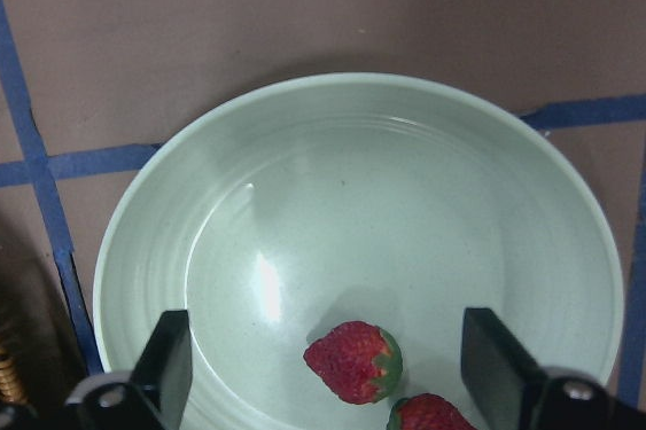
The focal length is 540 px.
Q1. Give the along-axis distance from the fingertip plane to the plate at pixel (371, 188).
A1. About 2.1 inches.

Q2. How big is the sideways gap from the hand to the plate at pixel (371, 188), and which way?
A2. 0.7 inches to the right.

